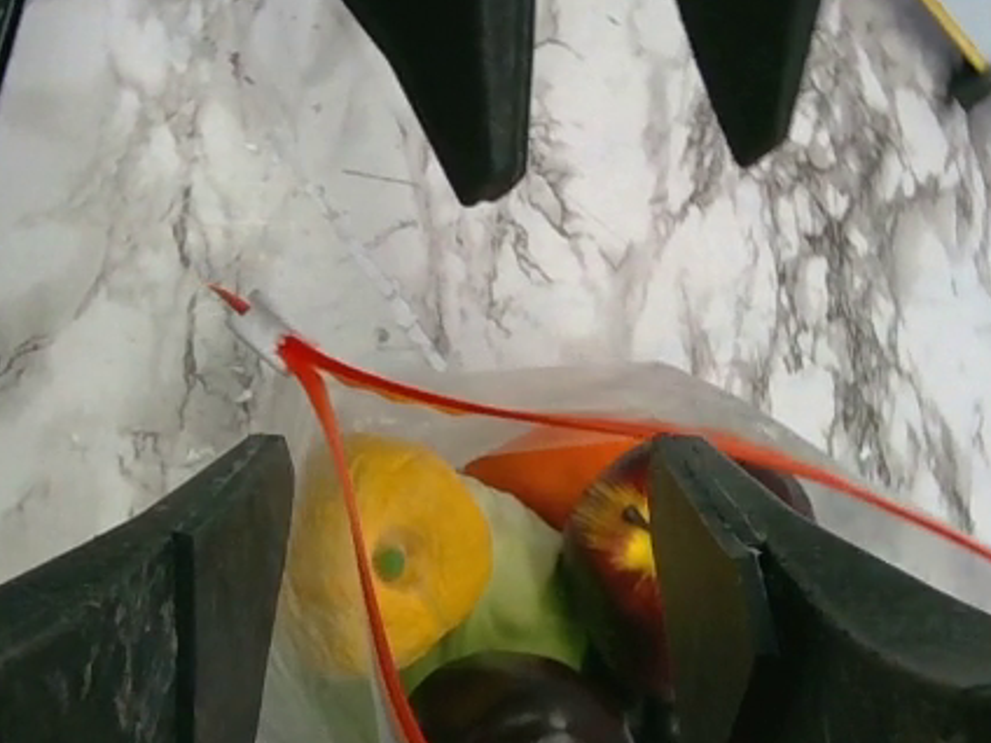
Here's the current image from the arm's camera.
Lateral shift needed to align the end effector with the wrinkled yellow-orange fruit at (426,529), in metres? left by 0.014
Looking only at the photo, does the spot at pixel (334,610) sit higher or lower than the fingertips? lower
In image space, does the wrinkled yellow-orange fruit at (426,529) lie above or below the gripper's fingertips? below
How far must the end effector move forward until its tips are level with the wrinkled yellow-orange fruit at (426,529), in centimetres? 3.4
